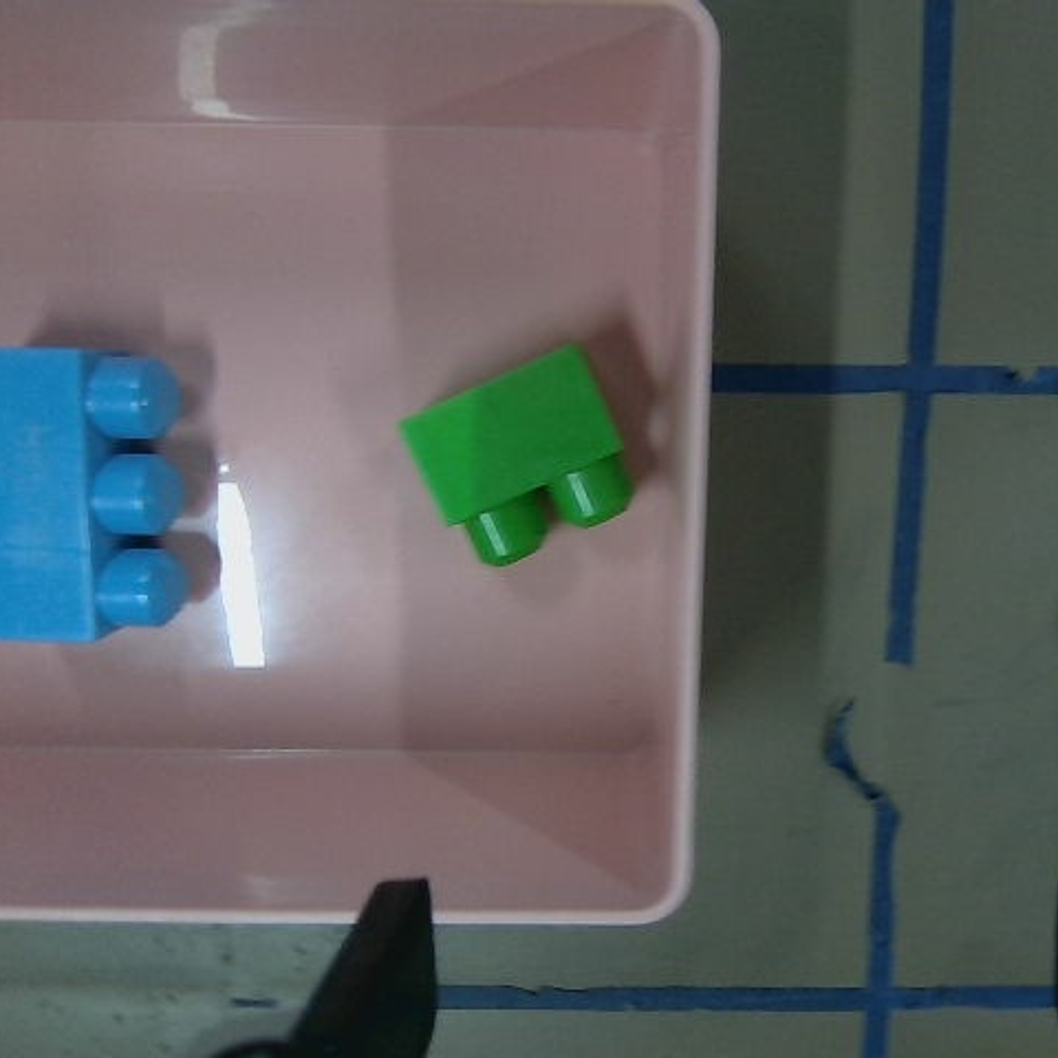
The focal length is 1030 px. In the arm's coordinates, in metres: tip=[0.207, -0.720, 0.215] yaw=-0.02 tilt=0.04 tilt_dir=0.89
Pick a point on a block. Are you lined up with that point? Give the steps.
Block: pixel (73, 494)
Spot straight below the gripper: (700, 713)
Gap right in the picture ≈ -0.195 m
Gap up in the picture ≈ 0.059 m
Picture right, in the arm's axes = (cos(yaw), sin(yaw)) = (cos(-0.02), sin(-0.02)) = (1.000, -0.020)
Picture up, in the arm's axes = (-sin(yaw), cos(yaw)) = (0.020, 1.000)
Move = gap right × picture right + gap up × picture up = -0.195 × (1.000, -0.020) + 0.059 × (0.020, 1.000) = (-0.194, 0.063) m
New position = tip + move = (0.207, -0.720) + (-0.194, 0.063) = (0.013, -0.657) m
Length of the move = √((-0.194)² + 0.063²) = 0.204 m
Lined up (within 0.02 m)? 0.204 ≥ 0.02, so no
